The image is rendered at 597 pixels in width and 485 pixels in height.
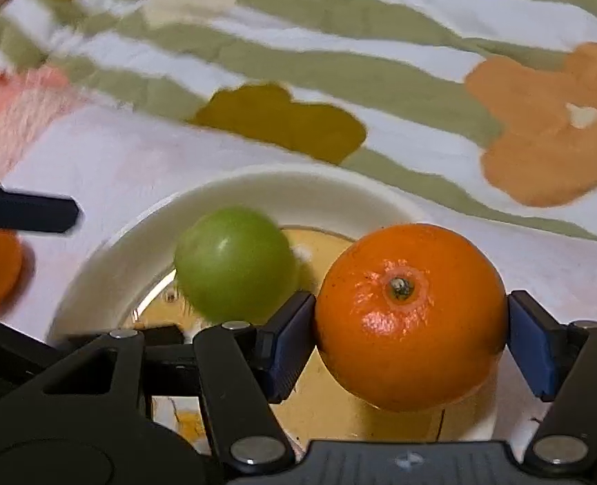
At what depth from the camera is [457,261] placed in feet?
0.411

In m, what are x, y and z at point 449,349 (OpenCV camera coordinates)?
(0.035, 0.026, 0.117)

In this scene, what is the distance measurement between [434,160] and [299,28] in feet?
1.098

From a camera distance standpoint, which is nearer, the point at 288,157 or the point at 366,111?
the point at 288,157

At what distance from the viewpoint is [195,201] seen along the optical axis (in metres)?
0.255

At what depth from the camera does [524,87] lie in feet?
1.681

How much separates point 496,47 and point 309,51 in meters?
0.249

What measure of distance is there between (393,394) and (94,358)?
0.235 feet

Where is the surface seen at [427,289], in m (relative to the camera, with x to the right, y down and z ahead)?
(0.031, 0.012, 0.121)

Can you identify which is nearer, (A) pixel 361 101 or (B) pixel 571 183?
(B) pixel 571 183

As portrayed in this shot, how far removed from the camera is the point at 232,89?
2.242 feet

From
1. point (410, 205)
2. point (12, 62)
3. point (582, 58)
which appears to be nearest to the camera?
point (410, 205)

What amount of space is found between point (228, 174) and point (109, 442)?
19.9 cm

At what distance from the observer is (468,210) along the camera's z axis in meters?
0.462

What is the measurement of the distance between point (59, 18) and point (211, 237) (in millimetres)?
1002

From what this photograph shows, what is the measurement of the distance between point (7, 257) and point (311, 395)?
0.210 m

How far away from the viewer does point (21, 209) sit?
8.32 inches

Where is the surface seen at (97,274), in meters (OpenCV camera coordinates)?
(-0.102, 0.018, 0.245)

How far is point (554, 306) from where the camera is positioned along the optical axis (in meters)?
0.199

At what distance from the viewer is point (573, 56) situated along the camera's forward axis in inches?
20.21

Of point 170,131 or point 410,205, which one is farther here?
point 170,131

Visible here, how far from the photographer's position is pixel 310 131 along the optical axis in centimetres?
57.1

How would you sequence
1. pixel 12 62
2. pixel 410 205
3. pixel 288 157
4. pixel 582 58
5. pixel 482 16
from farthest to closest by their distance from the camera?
pixel 12 62 → pixel 482 16 → pixel 582 58 → pixel 288 157 → pixel 410 205
